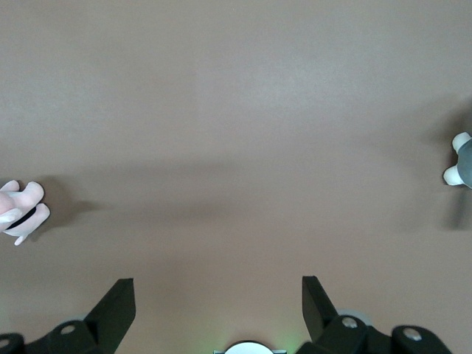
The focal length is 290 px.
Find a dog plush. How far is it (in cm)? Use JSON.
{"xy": [21, 210], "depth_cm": 56.0}
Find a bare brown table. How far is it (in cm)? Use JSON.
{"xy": [236, 110], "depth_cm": 59.8}
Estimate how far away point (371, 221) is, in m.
0.635
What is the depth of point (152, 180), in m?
0.635
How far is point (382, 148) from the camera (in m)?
0.602
